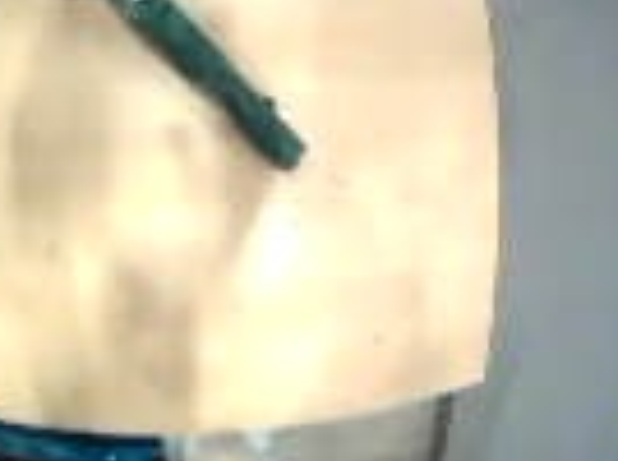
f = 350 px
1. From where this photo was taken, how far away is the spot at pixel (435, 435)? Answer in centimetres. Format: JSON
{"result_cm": 135.5}
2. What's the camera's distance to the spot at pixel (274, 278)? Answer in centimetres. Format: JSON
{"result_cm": 34.8}
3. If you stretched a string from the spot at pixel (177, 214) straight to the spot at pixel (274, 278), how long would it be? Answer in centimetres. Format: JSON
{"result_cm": 11.4}
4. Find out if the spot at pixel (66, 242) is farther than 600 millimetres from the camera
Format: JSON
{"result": false}
